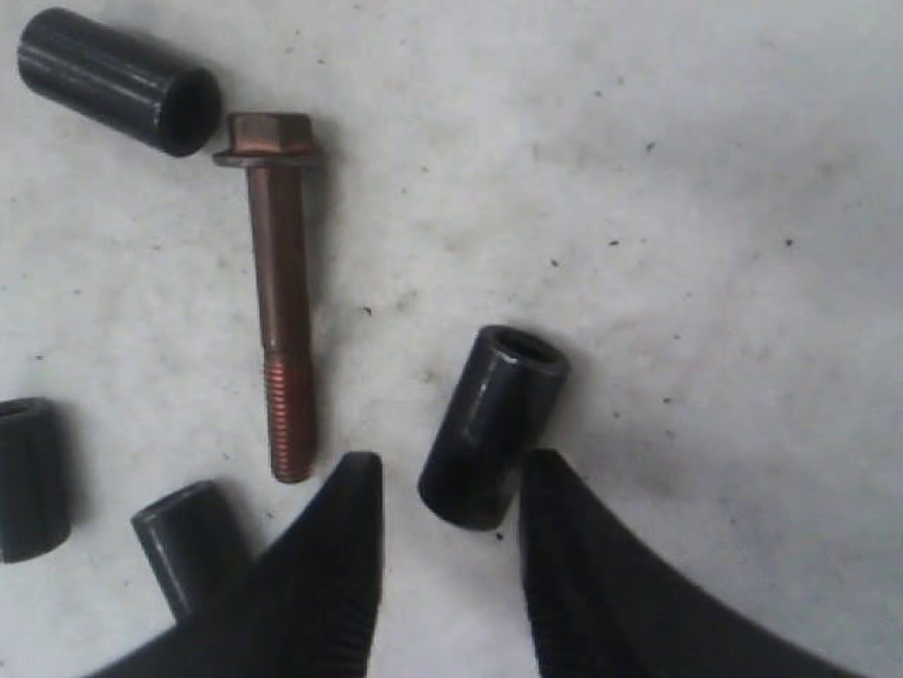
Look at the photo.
(1) To pick up the sleeve, how wide is it across?
Solution: 1.7cm
(2) How far back from the lens is the loose bolt?
Solution: 13.1cm
(3) Measure the loose bolt located at [280, 297] to the sleeve located at [498, 410], straight line.
Solution: 4.7cm
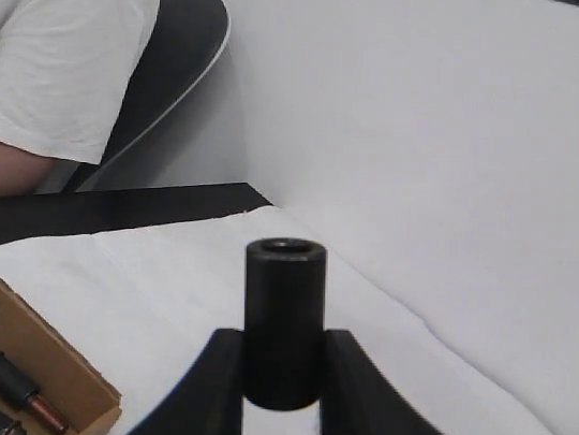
(4) To pick up the black sleeve, how wide is it across?
Solution: 1.6cm
(5) How far back from the lens is the black sleeve?
Solution: 10.7cm
(6) Measure the black sleeve located at [284, 320] to the box located at [49, 352], straight line.
Solution: 29.3cm
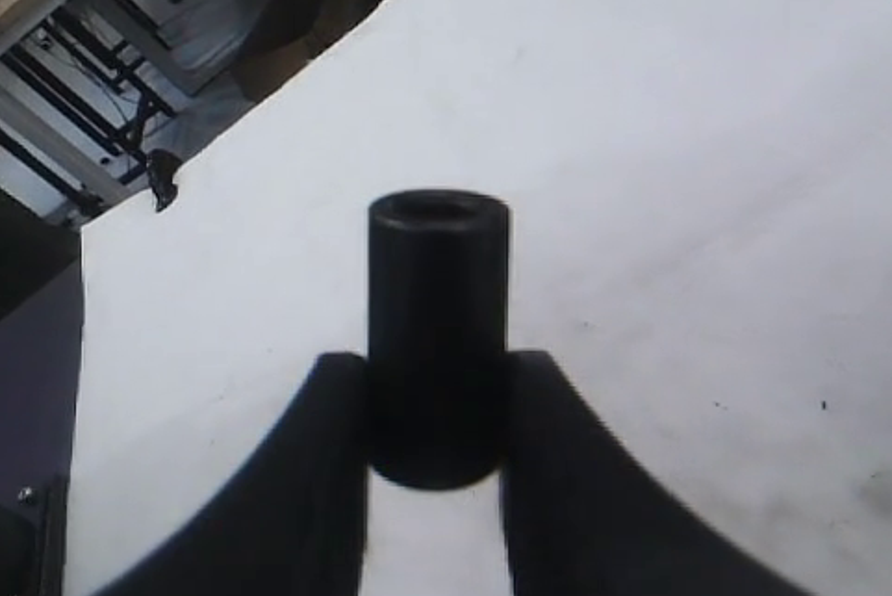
(7) How far back from the lens is the black sleeve?
Solution: 10.5cm
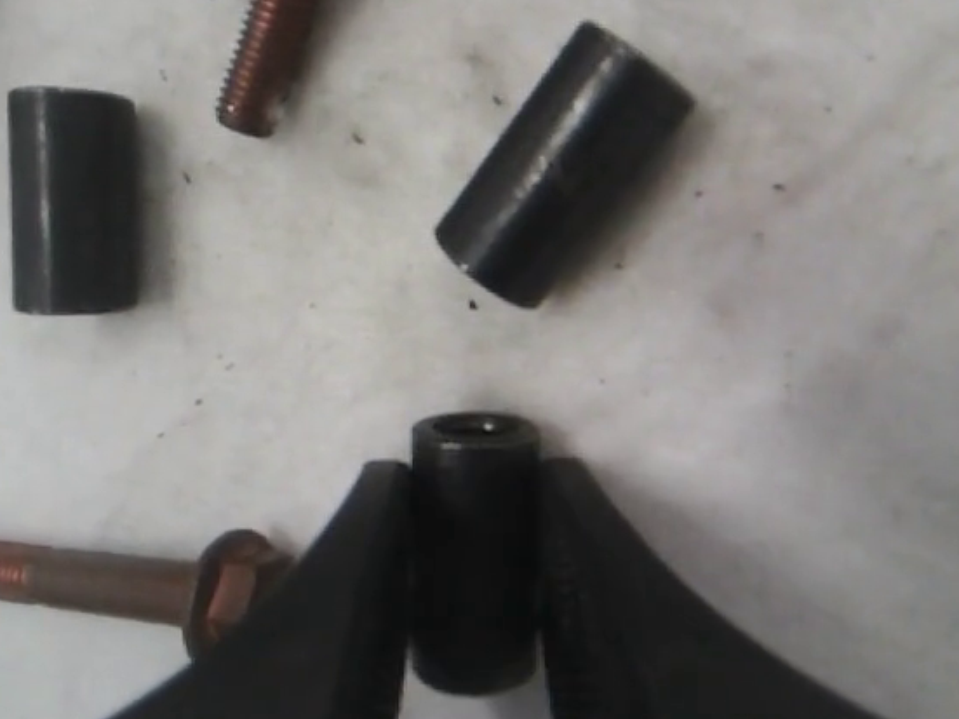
(8) How far back from the lens is the loose sleeves?
Solution: 10.3cm
